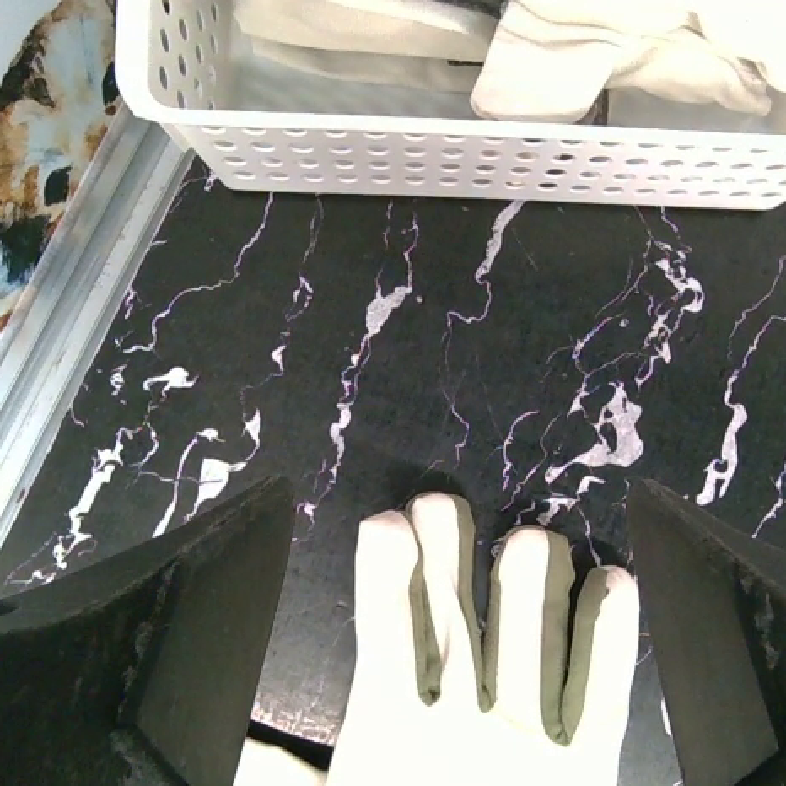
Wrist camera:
**Question:** For a grab at the centre of this view, which way would the grab be too far relative to the basket at 275,127, left or right?
**Answer:** right

**Question:** To slide the basket at 275,127 away from the centre of the photo, which side of it should you push on, right or left?
**Answer:** right

